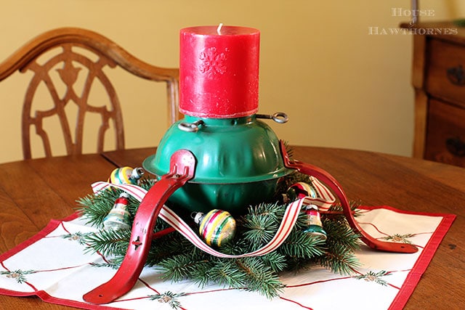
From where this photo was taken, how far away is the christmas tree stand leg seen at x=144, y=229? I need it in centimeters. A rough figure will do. I'd estimate 120 centimeters.
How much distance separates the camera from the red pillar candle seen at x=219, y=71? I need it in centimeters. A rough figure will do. Roughly 124 centimeters from the viewpoint.
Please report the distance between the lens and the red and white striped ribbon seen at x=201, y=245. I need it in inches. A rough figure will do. The camera is 47 inches from the red and white striped ribbon seen at x=201, y=245.
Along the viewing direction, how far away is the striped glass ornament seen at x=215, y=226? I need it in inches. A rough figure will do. The depth is 48 inches.
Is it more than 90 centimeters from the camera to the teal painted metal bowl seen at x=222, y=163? Yep
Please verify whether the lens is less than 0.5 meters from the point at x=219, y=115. Nope
